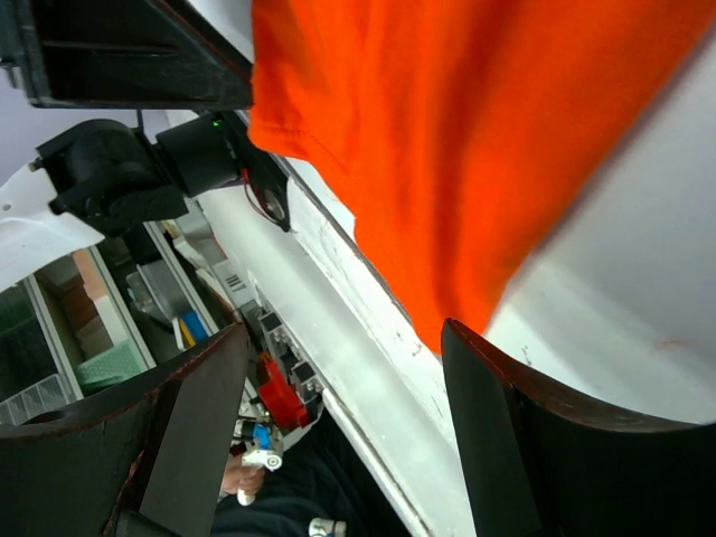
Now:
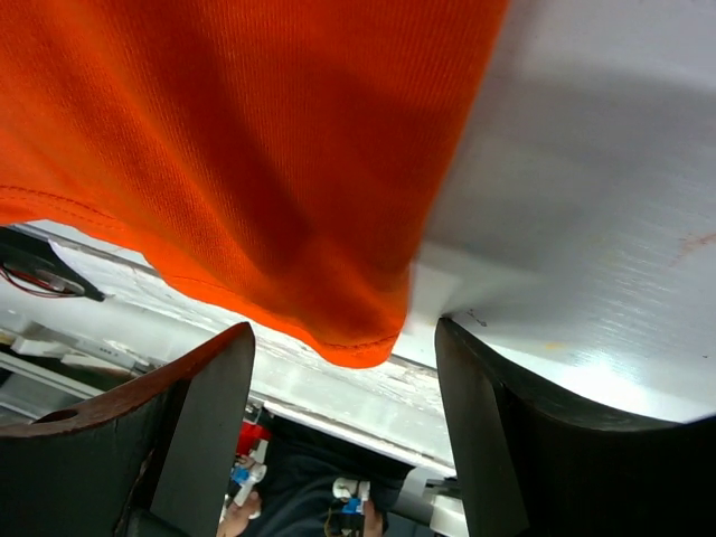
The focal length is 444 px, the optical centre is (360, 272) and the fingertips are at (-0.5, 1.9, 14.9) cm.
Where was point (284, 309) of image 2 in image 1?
[414, 283]
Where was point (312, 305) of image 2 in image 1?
[429, 286]
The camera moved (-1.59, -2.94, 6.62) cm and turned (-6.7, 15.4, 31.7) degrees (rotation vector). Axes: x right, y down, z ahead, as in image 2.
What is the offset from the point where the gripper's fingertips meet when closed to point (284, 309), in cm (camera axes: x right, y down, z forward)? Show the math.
Match in image 1: (414, 283)
Lens distortion: small
Without the rotation = (414, 283) rotated by (6.7, -15.4, -31.7) degrees = (283, 235)
Parallax in y = 235 - 309 = -74 px
Pixels from centre = 235 - 272 = -37 px
Depth = (focal length * move down - pixels from centre * move ahead) / parallax = (444 * (-2.94) - (-37) * 6.62) / (-74) = (-1305.36 - (-244.94)) / (-74) = -1060.42 / (-74) = 14.3 cm
Right of the camera = (x - centre x) * depth / focal length = (284 - 360) * 14.3 / 444 = -2.4 cm
Down from the camera = (y - centre y) * depth / focal length = (309 - 272) * 14.3 / 444 = 1.2 cm
Offset = (right, down, depth) - fingertips = (-2.4, 1.2, 14.3) - (-0.5, 1.9, 14.9) = (-1.9, -0.7, -0.6) cm
Between the fingers? yes
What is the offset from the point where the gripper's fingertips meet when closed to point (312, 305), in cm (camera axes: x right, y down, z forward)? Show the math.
Match in image 1: (429, 286)
Lens distortion: small
Without the rotation = (429, 286) rotated by (6.7, -15.4, -31.7) degrees = (298, 230)
Parallax in y = 230 - 305 = -75 px
Pixels from centre = 230 - 272 = -42 px
Depth = (focal length * move down - pixels from centre * move ahead) / parallax = (444 * (-2.94) - (-42) * 6.62) / (-75) = (-1305.36 - (-278.04)) / (-75) = -1027.32 / (-75) = 13.7 cm
Right of the camera = (x - centre x) * depth / focal length = (312 - 360) * 13.7 / 444 = -1.5 cm
Down from the camera = (y - centre y) * depth / focal length = (305 - 272) * 13.7 / 444 = 1.0 cm
Offset = (right, down, depth) - fingertips = (-1.5, 1.0, 13.7) - (-0.5, 1.9, 14.9) = (-1.0, -0.9, -1.2) cm
Between the fingers? maybe
